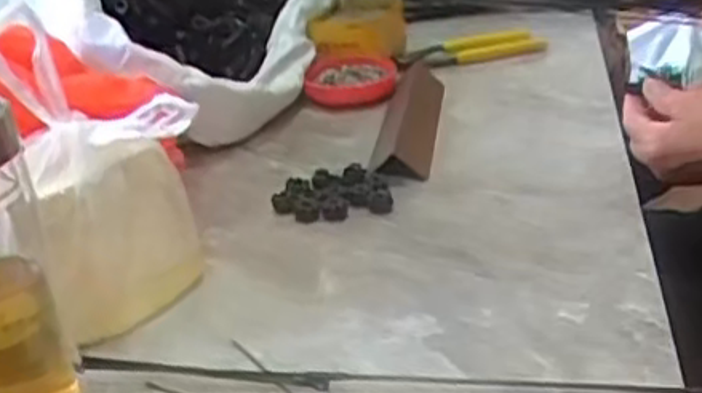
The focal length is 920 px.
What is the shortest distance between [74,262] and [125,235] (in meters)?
0.037

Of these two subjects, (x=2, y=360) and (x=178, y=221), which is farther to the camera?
(x=178, y=221)

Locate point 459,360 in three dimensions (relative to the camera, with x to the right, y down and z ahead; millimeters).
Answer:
(60, 90, 505)

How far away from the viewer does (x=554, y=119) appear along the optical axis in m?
0.817

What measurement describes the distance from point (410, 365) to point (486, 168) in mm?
243

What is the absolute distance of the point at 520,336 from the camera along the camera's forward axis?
518 millimetres

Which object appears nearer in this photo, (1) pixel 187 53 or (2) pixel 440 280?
(2) pixel 440 280

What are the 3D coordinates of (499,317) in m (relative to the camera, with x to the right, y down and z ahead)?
(0.088, 0.071, 0.540)

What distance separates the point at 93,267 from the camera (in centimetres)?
54.6

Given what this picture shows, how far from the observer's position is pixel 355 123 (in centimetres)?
84.3

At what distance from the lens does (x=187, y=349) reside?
0.532m

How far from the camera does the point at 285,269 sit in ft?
2.021

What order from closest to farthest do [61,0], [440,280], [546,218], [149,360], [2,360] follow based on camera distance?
1. [2,360]
2. [149,360]
3. [440,280]
4. [546,218]
5. [61,0]

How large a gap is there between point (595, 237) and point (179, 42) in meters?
0.447

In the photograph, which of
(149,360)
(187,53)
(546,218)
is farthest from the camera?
(187,53)

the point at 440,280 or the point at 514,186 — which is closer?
the point at 440,280

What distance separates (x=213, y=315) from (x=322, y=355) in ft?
0.274

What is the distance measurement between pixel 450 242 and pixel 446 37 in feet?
1.369

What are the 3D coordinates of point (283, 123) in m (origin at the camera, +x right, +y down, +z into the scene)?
(-0.059, -0.063, 0.807)

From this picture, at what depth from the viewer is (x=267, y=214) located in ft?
2.233

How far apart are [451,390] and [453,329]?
0.204 feet

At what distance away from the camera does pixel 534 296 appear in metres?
0.557

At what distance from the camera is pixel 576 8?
1094mm
